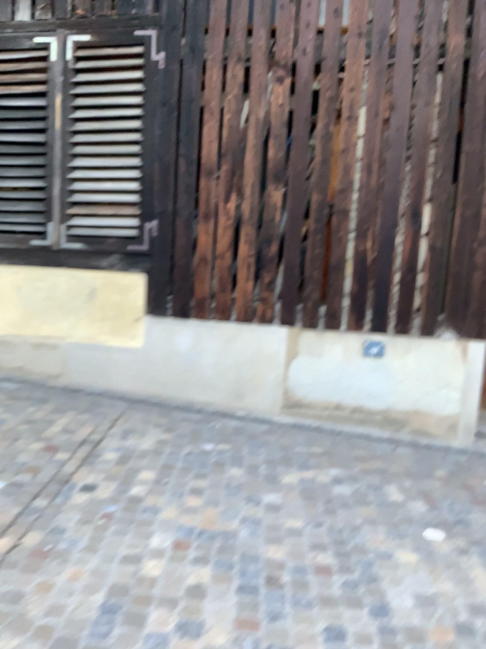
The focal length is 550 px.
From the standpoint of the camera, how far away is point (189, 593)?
2129 millimetres

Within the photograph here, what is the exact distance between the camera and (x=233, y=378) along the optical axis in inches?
171

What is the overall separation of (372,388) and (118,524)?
7.55 ft

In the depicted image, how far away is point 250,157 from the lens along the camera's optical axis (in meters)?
4.12

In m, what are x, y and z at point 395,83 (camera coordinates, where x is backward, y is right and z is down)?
(-3.93, 1.10, -1.68)

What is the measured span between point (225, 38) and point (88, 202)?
1637 mm

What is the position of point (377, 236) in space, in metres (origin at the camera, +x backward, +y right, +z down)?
(-4.06, 1.01, -0.61)

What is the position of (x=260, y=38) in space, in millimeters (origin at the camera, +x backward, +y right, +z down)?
(-4016, 138, -2055)

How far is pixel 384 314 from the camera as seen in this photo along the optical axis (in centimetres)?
411

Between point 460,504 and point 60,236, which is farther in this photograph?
point 60,236

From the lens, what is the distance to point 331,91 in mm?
4043

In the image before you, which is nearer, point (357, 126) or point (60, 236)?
point (357, 126)

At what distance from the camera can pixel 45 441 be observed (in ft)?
11.1

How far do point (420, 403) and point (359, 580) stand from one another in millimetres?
2079

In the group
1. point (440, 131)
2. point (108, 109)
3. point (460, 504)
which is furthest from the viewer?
point (108, 109)

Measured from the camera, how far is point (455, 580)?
237 centimetres

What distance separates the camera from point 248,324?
427 centimetres

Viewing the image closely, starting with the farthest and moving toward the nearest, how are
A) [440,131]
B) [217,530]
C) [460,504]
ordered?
[440,131]
[460,504]
[217,530]

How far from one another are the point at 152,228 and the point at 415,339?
220 cm

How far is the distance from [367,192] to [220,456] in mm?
2172

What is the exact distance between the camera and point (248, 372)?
4312mm

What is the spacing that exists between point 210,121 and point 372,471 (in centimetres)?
277

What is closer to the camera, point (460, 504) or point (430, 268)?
point (460, 504)
